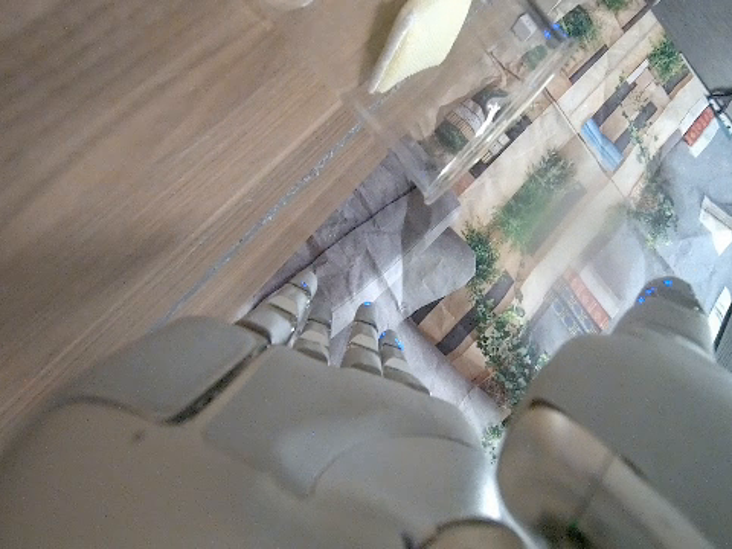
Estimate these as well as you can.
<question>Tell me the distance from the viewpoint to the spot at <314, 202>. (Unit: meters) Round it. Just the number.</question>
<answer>0.44</answer>
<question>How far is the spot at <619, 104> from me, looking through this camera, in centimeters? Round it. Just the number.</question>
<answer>80</answer>
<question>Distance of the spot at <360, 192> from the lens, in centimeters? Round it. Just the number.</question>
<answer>63</answer>
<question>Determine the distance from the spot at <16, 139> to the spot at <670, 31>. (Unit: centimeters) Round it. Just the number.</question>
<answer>248</answer>
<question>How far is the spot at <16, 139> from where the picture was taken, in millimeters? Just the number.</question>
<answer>104</answer>
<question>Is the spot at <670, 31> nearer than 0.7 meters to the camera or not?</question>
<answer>No.</answer>
